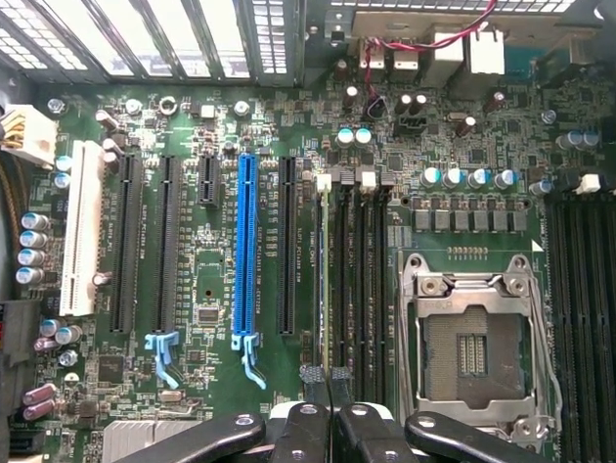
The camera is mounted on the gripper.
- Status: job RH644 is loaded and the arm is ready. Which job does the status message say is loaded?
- RH644
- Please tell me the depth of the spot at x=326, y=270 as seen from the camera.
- Around 19.2 cm
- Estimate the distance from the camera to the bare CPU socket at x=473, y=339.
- Around 19.7 cm
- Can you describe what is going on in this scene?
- A robot gripper with dark jaws reaches in from the bottom over a green computer motherboard inside a metal case. The board has a row of expansion slots on the left, memory slots in the middle and at the right edge, and a CPU socket in a metal frame on the right. A red and black cable runs across the top.
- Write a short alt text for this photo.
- A robot gripper held over a green motherboard with expansion slots, memory slots and an open CPU socket.
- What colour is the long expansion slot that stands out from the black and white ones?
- Bright blue
